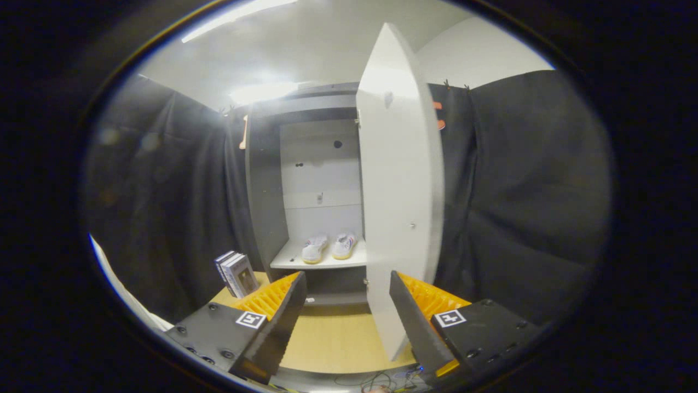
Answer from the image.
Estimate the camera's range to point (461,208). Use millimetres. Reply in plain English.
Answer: 922 millimetres.
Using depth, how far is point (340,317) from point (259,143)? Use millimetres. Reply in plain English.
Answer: Roughly 818 millimetres in a straight line.
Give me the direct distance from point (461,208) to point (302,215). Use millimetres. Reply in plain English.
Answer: Looks like 894 millimetres.
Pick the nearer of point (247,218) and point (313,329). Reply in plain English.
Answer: Point (313,329), it seems.
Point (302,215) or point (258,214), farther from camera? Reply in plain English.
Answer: Point (302,215), it's more distant.
